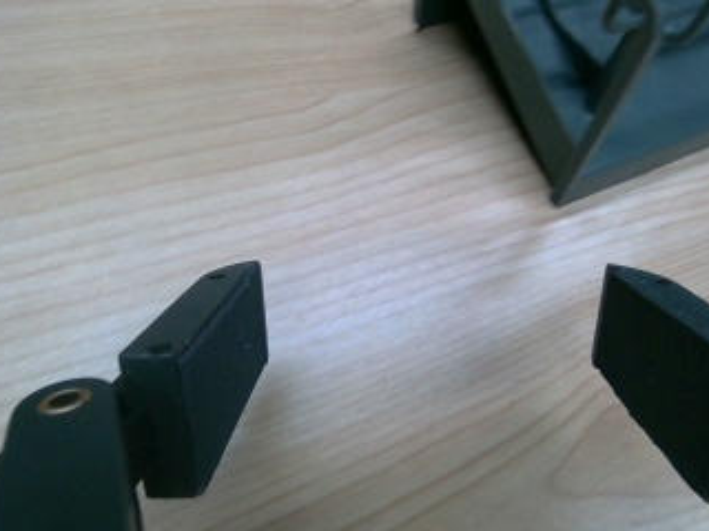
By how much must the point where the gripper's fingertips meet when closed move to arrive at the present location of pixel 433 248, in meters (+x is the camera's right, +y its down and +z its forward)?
(0.005, -0.012, 0.024)

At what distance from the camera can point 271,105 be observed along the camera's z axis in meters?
0.159

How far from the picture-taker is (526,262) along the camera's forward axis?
0.444 ft

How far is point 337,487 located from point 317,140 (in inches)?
3.96

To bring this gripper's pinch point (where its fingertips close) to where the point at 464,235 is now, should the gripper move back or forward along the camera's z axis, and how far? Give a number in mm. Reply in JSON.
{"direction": "forward", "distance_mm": 26}

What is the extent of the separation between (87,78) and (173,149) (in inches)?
1.67

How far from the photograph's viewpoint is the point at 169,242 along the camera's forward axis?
0.437 feet

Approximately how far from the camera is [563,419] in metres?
0.114

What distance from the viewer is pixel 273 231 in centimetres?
13.6

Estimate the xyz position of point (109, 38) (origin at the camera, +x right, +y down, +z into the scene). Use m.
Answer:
(-0.084, -0.078, 0.170)

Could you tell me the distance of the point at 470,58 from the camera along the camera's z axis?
0.176 meters

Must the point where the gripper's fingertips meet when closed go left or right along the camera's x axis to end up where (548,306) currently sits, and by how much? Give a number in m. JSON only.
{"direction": "right", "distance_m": 0.036}

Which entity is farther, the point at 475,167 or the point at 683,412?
the point at 475,167

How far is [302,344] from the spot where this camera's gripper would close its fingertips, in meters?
0.033

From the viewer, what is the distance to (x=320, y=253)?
0.439ft

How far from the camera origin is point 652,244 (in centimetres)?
14.0

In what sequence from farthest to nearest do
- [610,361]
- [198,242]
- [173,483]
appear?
[198,242] → [610,361] → [173,483]

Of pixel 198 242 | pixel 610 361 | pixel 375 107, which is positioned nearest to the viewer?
pixel 610 361

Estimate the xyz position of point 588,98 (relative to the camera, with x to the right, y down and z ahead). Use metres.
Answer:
(0.069, -0.049, 0.137)

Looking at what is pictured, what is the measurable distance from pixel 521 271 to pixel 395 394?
51 mm

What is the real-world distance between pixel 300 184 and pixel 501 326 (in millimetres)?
71

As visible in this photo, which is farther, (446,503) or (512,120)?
(512,120)

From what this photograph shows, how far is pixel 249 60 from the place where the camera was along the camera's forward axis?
169 mm

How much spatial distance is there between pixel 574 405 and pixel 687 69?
117mm

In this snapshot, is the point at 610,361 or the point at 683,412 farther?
the point at 610,361

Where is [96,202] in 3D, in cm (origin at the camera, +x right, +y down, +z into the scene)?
(-7.1, -1.8, 13.8)

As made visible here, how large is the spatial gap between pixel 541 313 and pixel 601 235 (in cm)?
3.5
